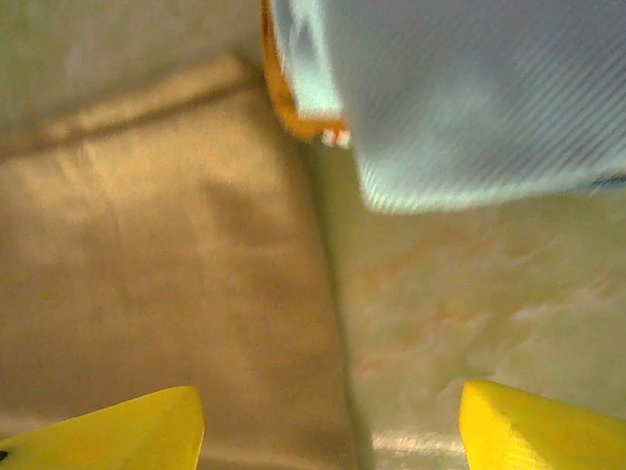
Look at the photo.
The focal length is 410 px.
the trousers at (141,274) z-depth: 23cm.
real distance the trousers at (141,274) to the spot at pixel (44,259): 7cm.
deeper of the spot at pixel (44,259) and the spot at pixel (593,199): The spot at pixel (44,259).
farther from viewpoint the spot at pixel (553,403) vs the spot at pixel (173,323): The spot at pixel (173,323).
